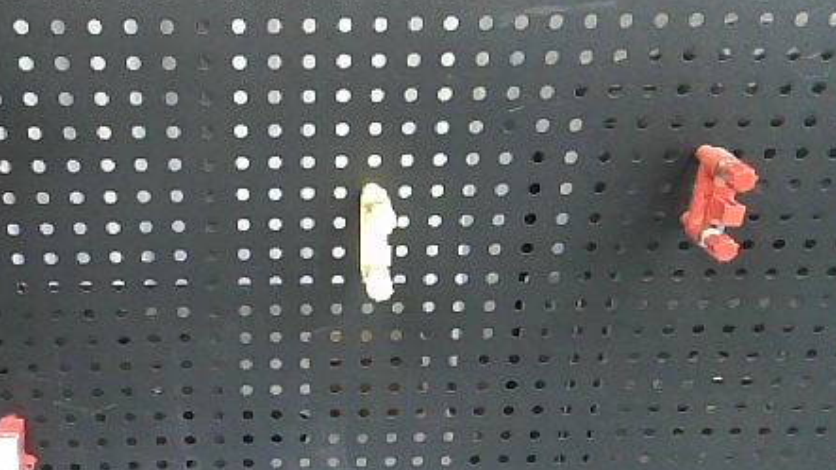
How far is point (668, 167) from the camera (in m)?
0.452
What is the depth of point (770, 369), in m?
0.501
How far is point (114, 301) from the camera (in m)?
0.471
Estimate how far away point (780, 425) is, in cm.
51.5
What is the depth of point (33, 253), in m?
0.453
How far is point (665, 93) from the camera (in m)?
0.436
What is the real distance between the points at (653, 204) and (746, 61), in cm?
7.6
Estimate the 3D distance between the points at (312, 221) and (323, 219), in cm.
0.6
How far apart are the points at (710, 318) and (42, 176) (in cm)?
34.8
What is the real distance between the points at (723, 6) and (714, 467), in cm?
25.2
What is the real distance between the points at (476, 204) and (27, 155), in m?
0.215
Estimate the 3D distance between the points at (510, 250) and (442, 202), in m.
0.044
